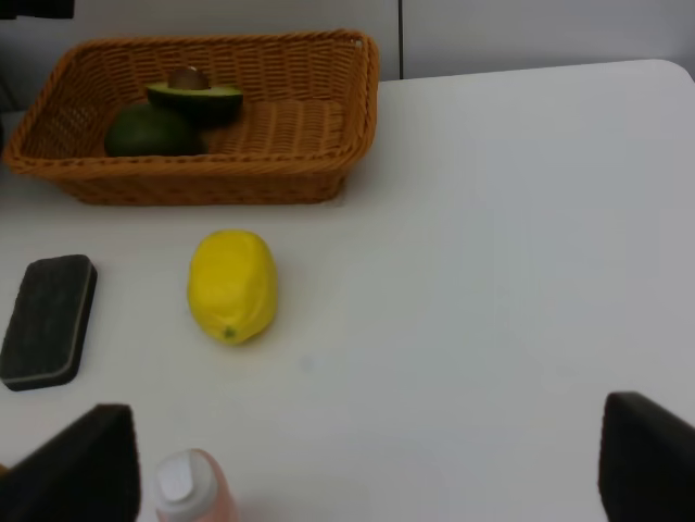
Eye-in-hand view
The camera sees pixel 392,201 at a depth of 21.0 in.
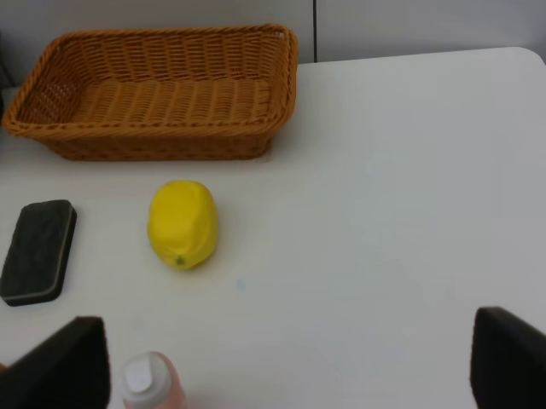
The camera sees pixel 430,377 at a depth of 14.8 in.
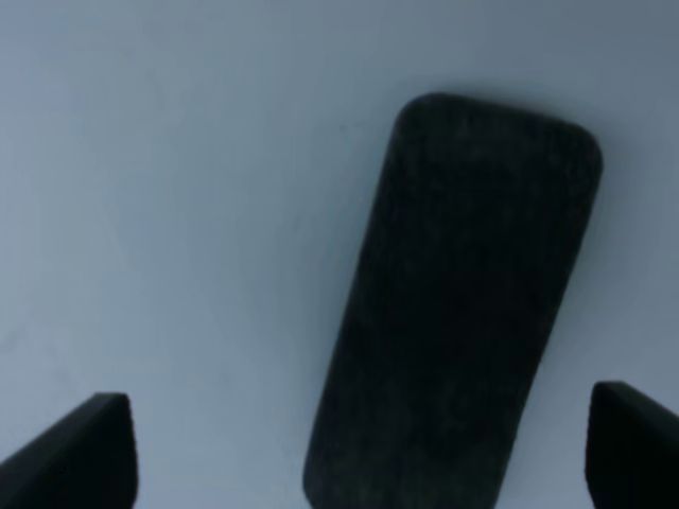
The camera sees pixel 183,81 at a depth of 6.9 in.
